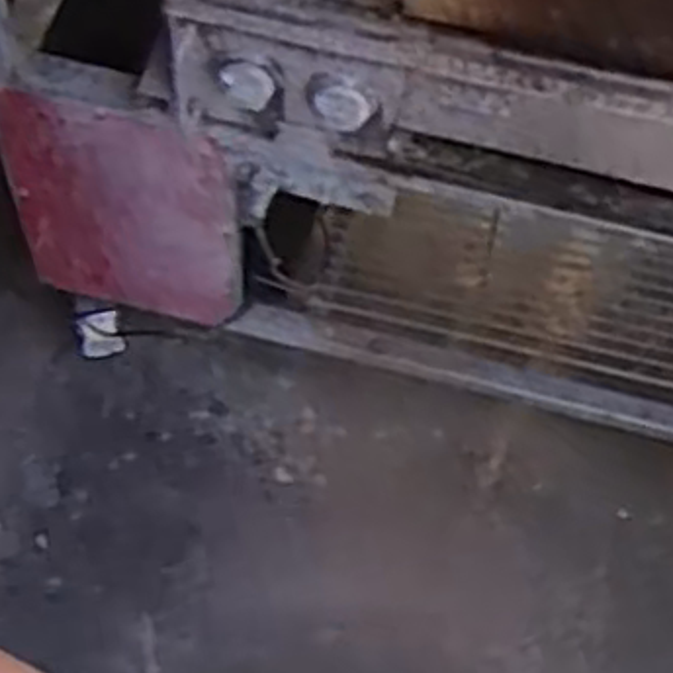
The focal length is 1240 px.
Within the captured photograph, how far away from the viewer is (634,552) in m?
1.438

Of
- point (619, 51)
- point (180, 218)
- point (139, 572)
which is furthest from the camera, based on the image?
point (139, 572)

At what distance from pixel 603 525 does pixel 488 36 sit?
696 millimetres

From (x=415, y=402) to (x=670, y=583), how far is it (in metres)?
0.350

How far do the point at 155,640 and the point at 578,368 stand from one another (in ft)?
1.810

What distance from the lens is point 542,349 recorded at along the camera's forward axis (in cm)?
142.4

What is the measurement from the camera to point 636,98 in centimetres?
93.0

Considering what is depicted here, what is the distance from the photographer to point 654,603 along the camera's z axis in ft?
4.652

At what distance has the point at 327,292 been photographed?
1403 millimetres

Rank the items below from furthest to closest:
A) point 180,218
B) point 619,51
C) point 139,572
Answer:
point 139,572 → point 180,218 → point 619,51

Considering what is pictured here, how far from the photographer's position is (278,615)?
1388 millimetres

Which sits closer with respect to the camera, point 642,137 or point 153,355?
point 642,137

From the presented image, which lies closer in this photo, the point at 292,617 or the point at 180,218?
the point at 180,218

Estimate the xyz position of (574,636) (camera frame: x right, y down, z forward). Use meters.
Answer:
(0.262, 0.330, 1.403)

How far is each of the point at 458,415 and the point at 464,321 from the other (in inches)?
4.94

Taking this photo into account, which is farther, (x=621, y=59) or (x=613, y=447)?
(x=613, y=447)

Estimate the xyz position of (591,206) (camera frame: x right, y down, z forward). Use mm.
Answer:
(210, -108, 1022)

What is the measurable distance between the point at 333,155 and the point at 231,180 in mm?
121

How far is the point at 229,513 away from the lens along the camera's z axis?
55.95 inches

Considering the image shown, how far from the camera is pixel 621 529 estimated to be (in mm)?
1447

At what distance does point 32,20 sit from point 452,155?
402 millimetres

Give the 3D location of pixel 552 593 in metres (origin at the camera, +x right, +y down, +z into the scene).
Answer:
(0.243, 0.287, 1.423)

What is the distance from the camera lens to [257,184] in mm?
1098
